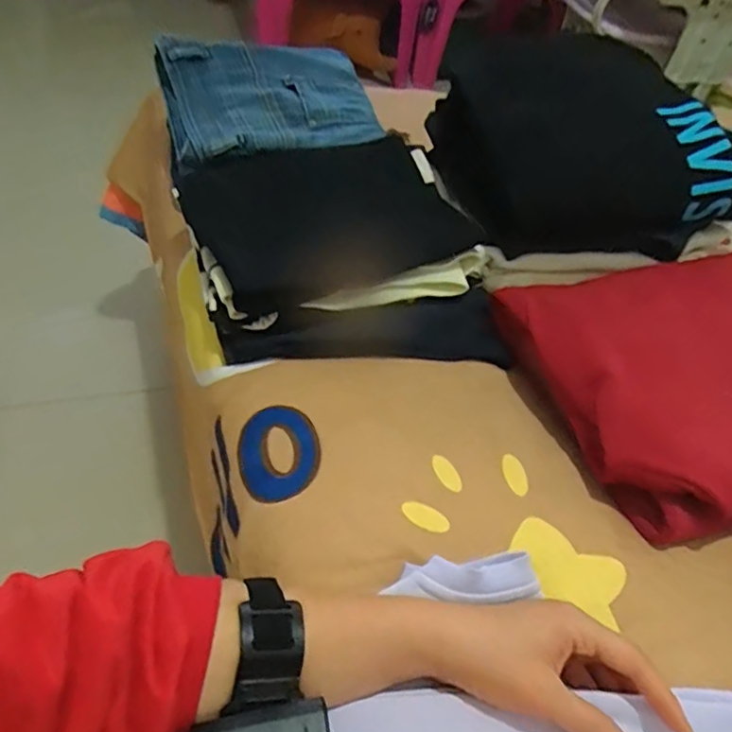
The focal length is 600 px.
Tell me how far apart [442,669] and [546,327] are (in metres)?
0.29

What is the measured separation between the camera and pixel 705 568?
44.9cm

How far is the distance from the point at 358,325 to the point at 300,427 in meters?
0.11

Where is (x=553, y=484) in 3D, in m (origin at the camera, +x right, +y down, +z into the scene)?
(0.152, 0.096, 0.481)

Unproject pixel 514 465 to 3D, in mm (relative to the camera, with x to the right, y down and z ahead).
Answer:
(121, 81, 485)

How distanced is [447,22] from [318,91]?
1347 millimetres

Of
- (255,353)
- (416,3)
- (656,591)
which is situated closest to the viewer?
(656,591)

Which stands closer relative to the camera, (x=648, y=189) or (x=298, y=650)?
(x=298, y=650)

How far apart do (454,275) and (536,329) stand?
0.10m

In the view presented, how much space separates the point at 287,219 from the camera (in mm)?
609

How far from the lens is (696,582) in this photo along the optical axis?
440 millimetres

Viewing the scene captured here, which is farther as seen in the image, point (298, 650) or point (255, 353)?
point (255, 353)

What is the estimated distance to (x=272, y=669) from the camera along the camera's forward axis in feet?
1.07

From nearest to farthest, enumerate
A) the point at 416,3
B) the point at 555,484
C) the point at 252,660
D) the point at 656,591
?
1. the point at 252,660
2. the point at 656,591
3. the point at 555,484
4. the point at 416,3

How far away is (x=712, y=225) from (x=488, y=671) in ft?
1.77

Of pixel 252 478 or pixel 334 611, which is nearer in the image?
pixel 334 611

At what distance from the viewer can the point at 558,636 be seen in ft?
1.16

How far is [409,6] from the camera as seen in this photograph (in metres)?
1.78

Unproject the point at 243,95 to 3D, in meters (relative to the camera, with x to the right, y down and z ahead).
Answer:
(-0.146, -0.321, 0.712)

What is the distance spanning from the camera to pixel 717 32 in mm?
1447

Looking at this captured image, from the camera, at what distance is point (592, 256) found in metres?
0.63

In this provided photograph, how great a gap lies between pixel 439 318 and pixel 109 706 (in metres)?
0.40

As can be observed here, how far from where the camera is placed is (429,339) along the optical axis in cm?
56.5
